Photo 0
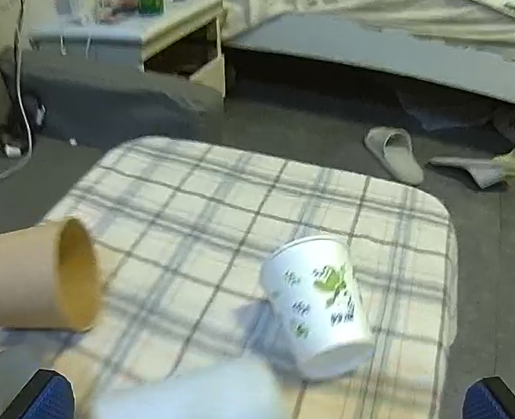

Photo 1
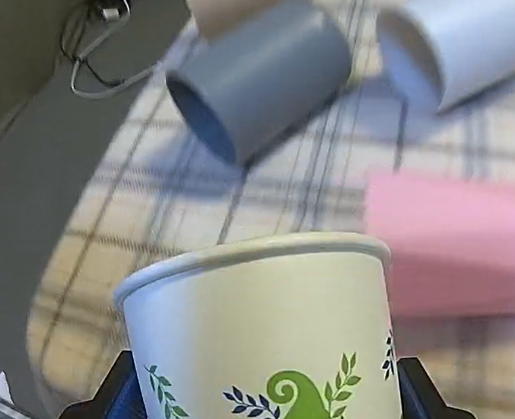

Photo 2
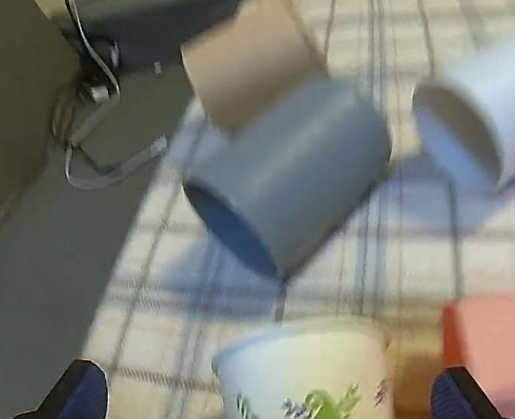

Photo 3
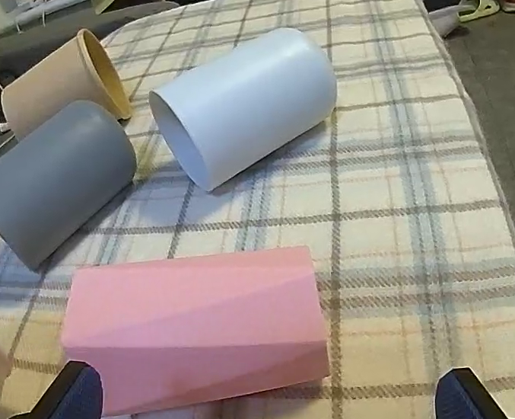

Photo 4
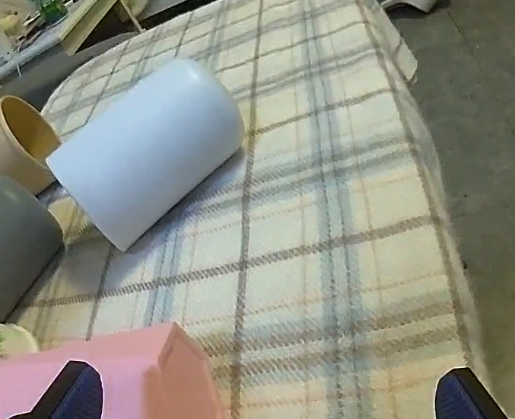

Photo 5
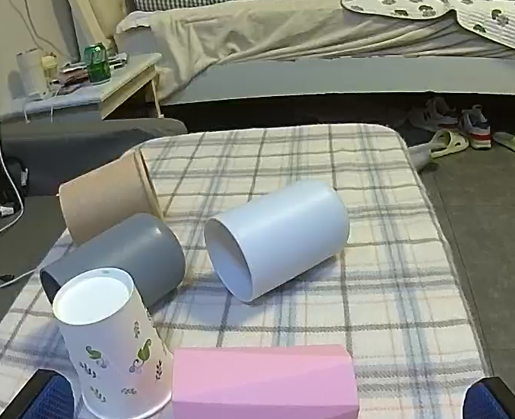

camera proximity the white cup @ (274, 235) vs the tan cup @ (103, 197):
the white cup
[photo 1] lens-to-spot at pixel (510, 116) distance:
263 mm
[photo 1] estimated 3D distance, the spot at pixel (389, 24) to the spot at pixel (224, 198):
150 mm
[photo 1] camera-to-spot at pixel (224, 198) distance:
282 mm
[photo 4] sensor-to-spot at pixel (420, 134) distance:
247 mm
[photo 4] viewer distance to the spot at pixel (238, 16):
454 mm
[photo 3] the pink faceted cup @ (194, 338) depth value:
158 mm
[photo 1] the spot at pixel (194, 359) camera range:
81 mm
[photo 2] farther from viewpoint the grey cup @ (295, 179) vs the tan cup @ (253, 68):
the tan cup
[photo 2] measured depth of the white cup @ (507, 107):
204 mm
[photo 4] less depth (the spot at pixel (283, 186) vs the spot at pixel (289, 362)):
the spot at pixel (289, 362)
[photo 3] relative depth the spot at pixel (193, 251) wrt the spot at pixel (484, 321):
75 mm
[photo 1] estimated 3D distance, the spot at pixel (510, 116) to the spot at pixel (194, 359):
264 mm
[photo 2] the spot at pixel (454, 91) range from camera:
216 mm
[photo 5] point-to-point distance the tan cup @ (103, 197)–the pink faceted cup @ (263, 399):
266 mm
